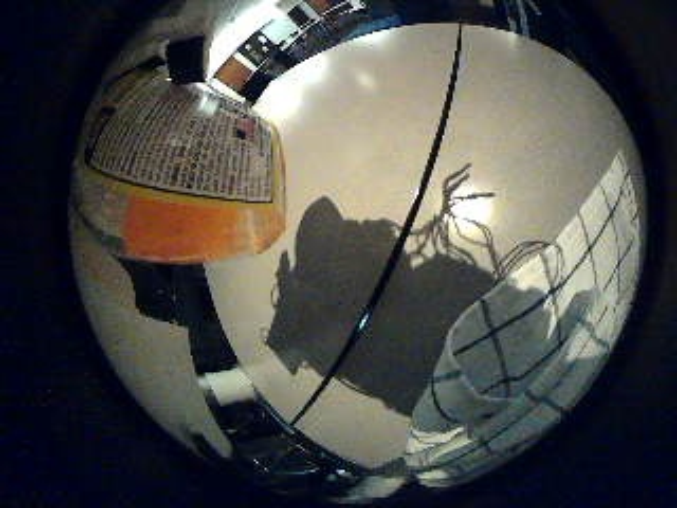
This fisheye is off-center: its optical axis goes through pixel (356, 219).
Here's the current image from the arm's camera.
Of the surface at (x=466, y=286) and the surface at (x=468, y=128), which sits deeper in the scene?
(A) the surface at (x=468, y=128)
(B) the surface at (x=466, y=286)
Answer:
A
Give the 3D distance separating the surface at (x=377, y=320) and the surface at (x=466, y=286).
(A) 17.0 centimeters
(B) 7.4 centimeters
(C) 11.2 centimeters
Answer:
B
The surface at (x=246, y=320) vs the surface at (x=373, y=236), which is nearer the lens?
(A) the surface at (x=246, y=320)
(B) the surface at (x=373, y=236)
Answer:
B
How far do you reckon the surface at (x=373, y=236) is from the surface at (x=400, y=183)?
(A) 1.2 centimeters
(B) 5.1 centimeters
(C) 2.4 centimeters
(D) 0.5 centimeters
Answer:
B
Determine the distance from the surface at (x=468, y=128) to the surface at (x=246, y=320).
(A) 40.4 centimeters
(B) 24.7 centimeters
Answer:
A
